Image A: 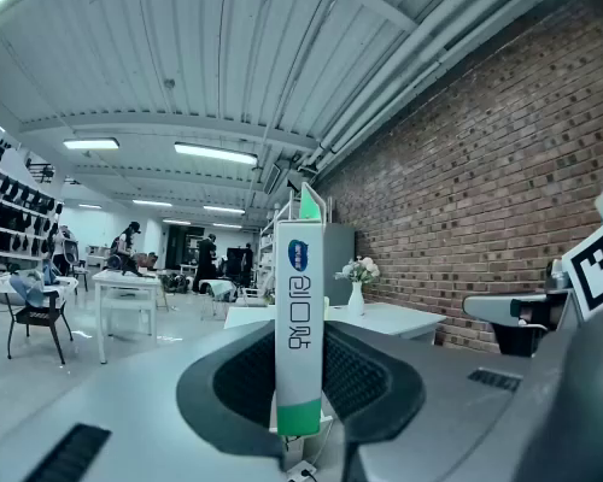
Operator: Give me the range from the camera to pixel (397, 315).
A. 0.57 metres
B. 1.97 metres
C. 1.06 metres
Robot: C
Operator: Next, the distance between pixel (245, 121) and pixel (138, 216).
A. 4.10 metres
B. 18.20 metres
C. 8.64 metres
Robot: A
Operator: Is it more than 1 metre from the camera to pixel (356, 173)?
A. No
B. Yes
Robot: B
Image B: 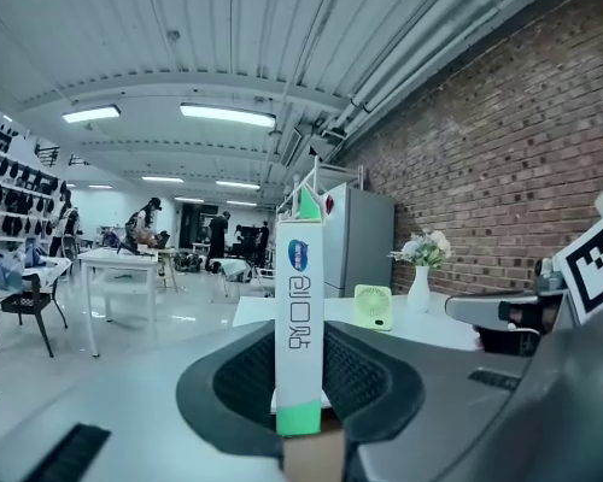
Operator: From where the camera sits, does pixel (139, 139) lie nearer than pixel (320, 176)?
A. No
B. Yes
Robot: A
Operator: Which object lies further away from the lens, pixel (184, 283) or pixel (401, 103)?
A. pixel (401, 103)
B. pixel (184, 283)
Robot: B
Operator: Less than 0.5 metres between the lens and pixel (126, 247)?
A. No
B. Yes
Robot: A
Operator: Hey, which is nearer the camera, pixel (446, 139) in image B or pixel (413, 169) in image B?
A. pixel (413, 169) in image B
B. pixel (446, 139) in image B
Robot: B
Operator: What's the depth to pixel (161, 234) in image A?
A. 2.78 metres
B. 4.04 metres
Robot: B
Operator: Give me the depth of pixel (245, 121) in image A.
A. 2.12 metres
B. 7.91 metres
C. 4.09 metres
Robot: A
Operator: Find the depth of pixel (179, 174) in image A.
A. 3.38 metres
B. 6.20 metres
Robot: A
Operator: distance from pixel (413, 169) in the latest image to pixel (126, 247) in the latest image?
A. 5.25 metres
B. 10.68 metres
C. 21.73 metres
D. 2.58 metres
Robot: D
